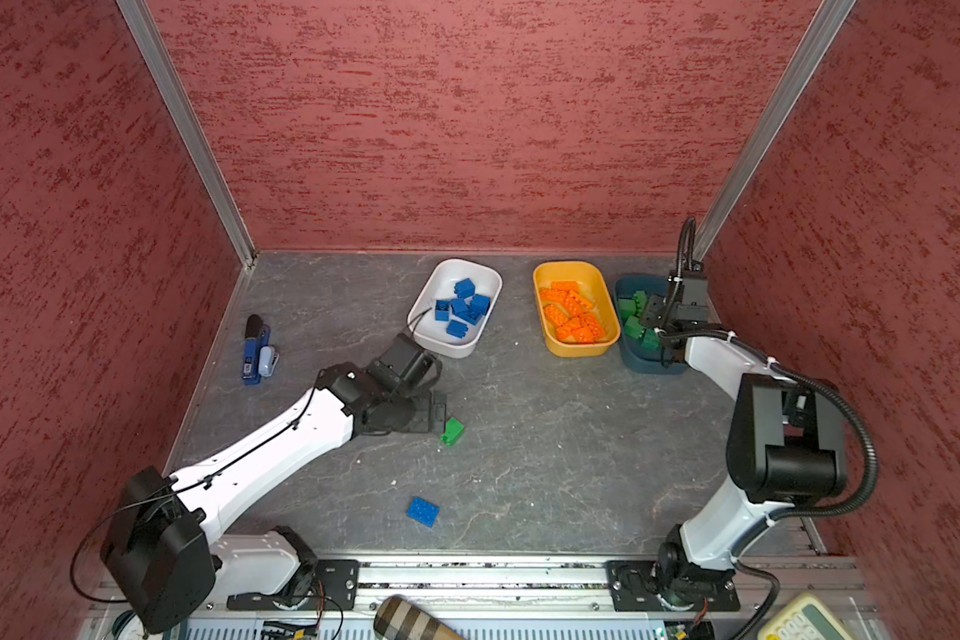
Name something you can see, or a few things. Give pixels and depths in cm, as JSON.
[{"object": "blue lego", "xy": [422, 511], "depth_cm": 81.2}, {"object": "green lego large", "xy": [451, 429], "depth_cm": 90.4}, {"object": "orange lego", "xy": [552, 310], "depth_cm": 109.8}, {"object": "blue lego", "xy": [479, 305], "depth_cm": 109.7}, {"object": "orange lego", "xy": [573, 333], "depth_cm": 107.9}, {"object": "blue lego long", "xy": [465, 286], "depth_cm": 114.2}]
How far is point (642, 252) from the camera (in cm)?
127.7
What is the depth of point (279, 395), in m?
0.976
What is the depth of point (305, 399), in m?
0.530
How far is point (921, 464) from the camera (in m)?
0.674
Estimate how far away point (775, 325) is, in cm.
98.0
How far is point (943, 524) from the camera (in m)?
0.639
